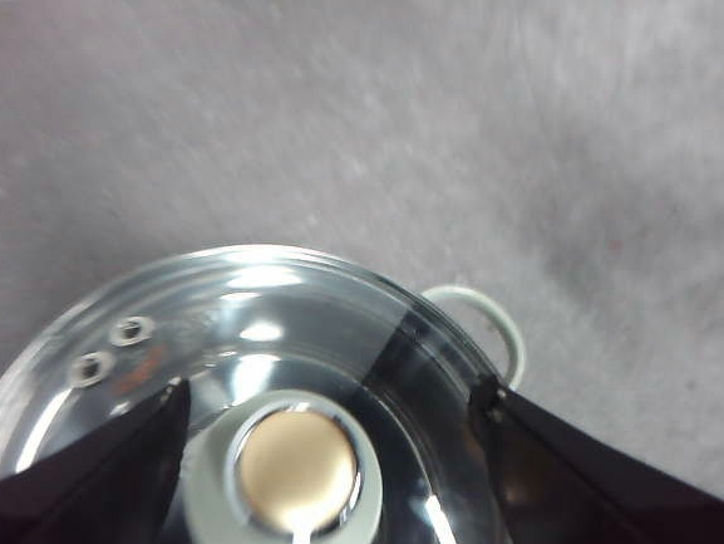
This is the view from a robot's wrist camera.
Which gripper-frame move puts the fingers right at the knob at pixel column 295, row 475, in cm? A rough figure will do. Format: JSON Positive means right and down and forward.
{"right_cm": -1, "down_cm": 5, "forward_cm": 4}

